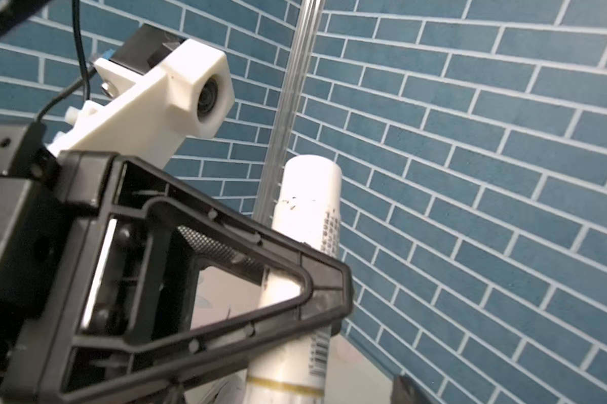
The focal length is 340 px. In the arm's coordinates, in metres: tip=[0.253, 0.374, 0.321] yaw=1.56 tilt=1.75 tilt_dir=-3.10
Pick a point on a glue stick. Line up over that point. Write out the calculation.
Glue stick: at (307, 220)
Where the gripper would land: (278, 402)
Error right in the picture ≈ 0.000 m
Error up in the picture ≈ 0.034 m
Picture right, in the arm's axes = (cos(yaw), sin(yaw)) = (cos(1.56), sin(1.56)) = (0.011, 1.000)
Picture up, in the arm's axes = (-sin(yaw), cos(yaw)) = (-1.000, 0.011)
Move = error right * picture right + error up * picture up = 0.000 * (0.011, 1.000) + 0.034 * (-1.000, 0.011) = (-0.034, 0.000) m
Goal = tip + move = (0.253, 0.374) + (-0.034, 0.000) = (0.219, 0.374) m
Distance to move = sqrt((-0.034)^2 + 0.000^2) = 0.034 m
Already lined up (within 0.02 m)? 0.034 >= 0.02, so no
